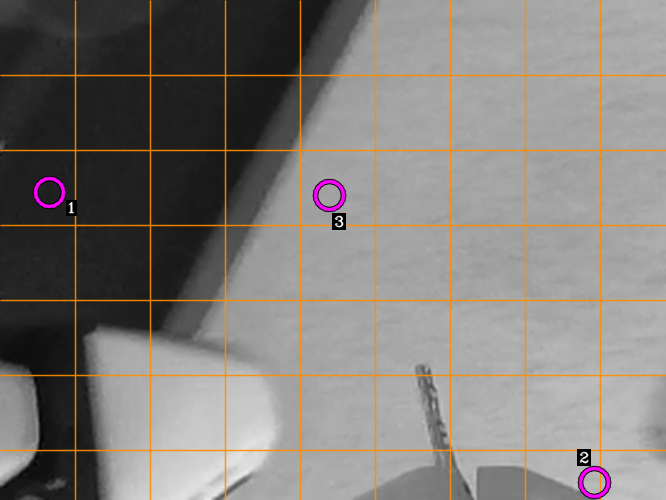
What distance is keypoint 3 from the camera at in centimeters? 68.2 cm.
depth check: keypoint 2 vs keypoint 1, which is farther Keypoint 1.
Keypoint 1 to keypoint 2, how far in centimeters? 50.9 cm.
